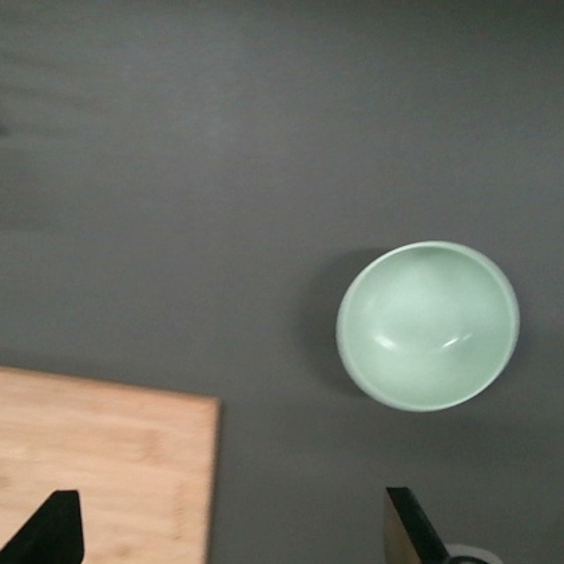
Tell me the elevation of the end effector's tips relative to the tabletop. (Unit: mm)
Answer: The drop is 314 millimetres.
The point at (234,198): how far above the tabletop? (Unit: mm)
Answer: Its height is 0 millimetres.
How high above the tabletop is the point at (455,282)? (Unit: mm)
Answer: Its height is 21 millimetres.
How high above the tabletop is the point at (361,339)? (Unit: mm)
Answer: Its height is 23 millimetres.
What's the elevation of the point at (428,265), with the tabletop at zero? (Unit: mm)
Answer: It's 19 millimetres up.
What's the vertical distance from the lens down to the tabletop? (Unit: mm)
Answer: The camera is at 458 millimetres.
